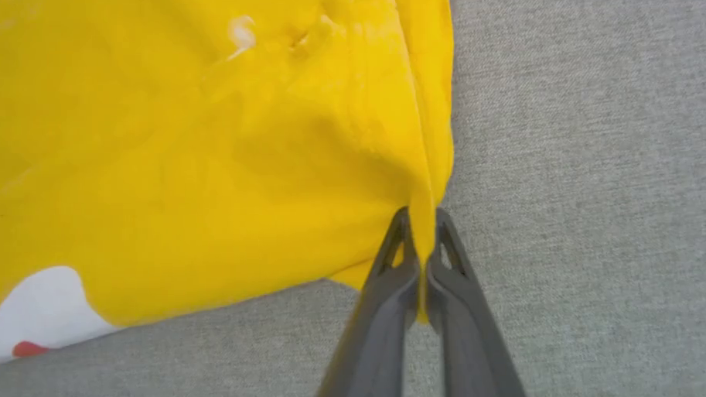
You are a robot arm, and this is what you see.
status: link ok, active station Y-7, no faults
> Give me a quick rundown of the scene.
A yellow cloth lies on a grey, fabric-textured surface, with white and red patches at its lower left. Dark gripper fingers come in from the bottom of the frame and hold a corner of the cloth.
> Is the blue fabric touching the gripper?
The fabric touching the gripper is yellow, not blue.
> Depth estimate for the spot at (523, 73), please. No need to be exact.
13cm.
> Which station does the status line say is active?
The active station is Y-7.
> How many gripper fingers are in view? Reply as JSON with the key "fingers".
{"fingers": 2}
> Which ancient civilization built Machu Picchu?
Machu Picchu was built by the Inca.
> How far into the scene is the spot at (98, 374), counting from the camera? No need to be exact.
17cm.
